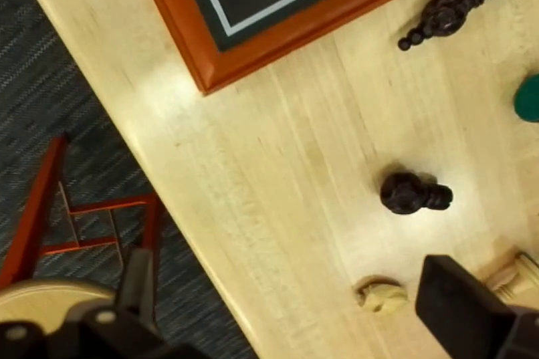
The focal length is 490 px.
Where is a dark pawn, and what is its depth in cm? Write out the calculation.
Pixel: (408, 194)
Endpoints: (380, 193), (452, 193)
Span in the image = 452 − 380 = 72 px
Real span ≈ 4.3 cm
Depth = focal length × real span / span in the image = 490 × 4.3 / 72 = 29.3 cm
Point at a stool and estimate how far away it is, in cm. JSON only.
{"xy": [40, 301], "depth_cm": 73.4}
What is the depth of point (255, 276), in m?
0.339
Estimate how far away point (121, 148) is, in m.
1.300
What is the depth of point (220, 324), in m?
1.579
